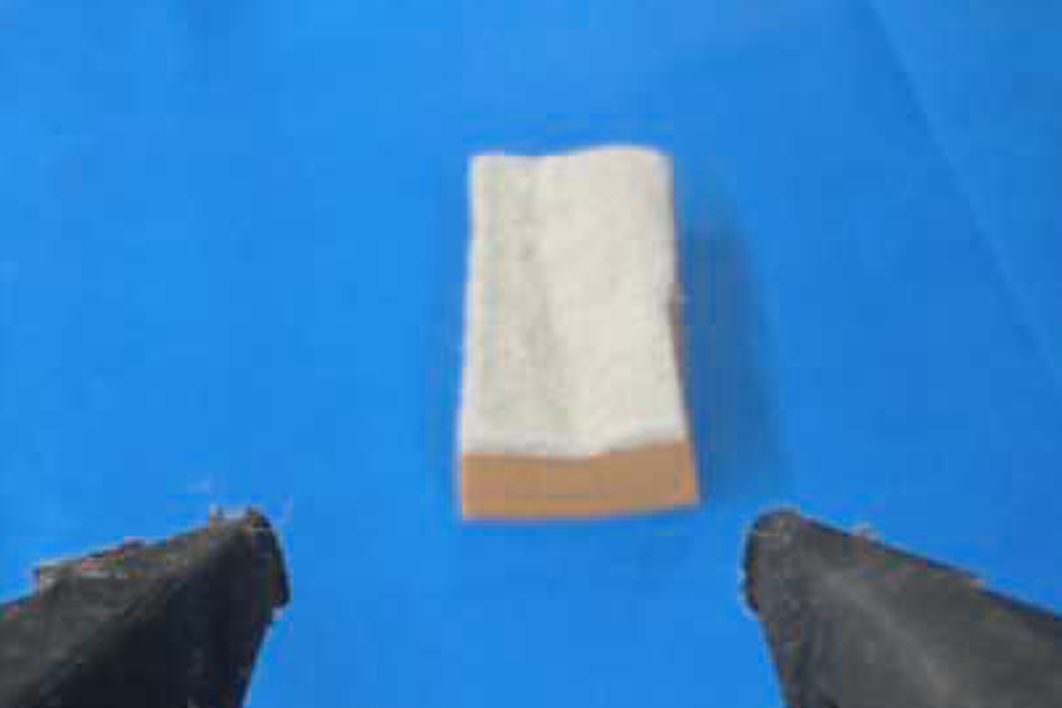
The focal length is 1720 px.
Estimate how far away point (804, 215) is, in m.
0.48
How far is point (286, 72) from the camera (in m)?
0.54
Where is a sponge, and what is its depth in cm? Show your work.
Location: (574, 410)
Edges: (466, 331), (680, 331)
Size in pixels = 680 - 466 = 214 px
Actual size: about 5.4 cm
Distance = focal length * actual size / size in pixels = 1720 * 5.4 / 214 = 43.4 cm
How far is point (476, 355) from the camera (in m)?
0.42
